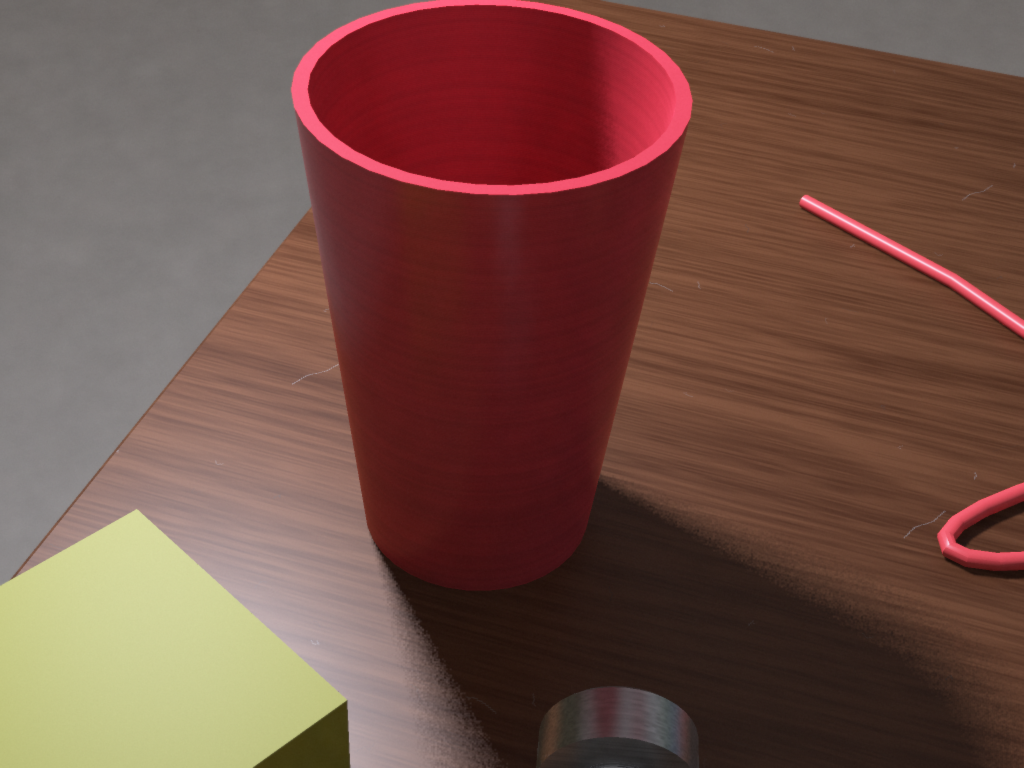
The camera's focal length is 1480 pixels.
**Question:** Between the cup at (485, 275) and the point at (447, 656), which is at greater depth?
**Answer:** Looks like the point at (447, 656).

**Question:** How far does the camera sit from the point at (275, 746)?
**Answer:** 22.7 centimetres, roughly.

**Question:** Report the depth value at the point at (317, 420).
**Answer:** Roughly 37.3 centimetres from the viewpoint.

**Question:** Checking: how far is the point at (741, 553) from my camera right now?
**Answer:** Maybe 34.4 centimetres.

